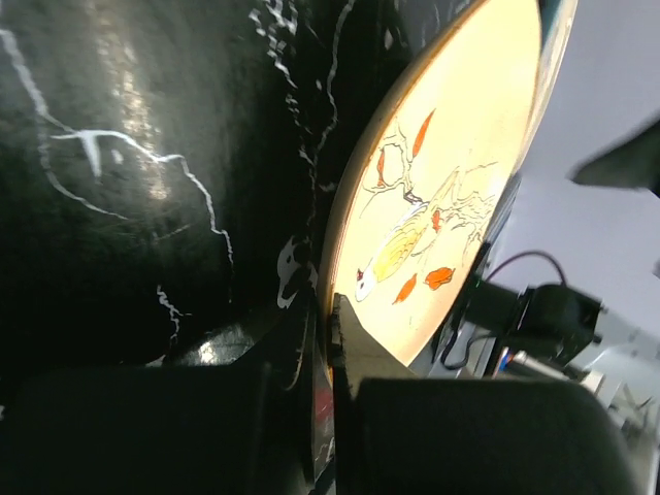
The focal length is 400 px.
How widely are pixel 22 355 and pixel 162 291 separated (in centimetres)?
3.1

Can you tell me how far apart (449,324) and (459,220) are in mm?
256

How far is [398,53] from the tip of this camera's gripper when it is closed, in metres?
0.104

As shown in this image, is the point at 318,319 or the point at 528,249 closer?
the point at 318,319

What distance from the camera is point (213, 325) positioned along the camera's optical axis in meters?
0.120

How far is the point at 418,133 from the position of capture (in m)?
0.170

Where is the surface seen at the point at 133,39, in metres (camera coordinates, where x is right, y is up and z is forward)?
(-0.036, 0.038, 0.072)

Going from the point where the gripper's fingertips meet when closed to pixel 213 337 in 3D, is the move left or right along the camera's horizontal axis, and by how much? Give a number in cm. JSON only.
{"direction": "left", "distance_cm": 3.4}

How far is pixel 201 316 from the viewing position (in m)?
0.114

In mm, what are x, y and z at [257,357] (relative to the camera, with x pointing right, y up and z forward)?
(-16, -23, 87)

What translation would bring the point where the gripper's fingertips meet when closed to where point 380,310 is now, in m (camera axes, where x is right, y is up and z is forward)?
(0.028, -0.013, 0.066)

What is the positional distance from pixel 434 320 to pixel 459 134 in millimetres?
127

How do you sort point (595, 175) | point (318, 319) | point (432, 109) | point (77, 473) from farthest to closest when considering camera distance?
point (595, 175), point (432, 109), point (318, 319), point (77, 473)

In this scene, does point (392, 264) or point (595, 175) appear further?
point (595, 175)

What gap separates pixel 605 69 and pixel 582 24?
7.4cm

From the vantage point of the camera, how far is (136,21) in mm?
72

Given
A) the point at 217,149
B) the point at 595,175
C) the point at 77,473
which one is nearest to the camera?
the point at 77,473

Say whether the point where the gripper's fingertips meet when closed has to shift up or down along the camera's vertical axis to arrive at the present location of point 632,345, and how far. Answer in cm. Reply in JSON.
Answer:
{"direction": "down", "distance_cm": 8.3}

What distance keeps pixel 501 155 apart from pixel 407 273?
0.303 ft

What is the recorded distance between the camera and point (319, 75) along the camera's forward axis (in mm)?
122

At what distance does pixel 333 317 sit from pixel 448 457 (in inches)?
3.46

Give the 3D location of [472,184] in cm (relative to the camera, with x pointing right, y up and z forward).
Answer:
(8.5, 4.0, 24.1)

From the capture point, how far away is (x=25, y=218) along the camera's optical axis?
6.7 cm

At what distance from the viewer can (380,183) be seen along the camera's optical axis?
161 millimetres

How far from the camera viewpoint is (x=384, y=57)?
153 millimetres

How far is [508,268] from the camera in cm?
84.8

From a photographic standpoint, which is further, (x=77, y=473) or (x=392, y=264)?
(x=392, y=264)
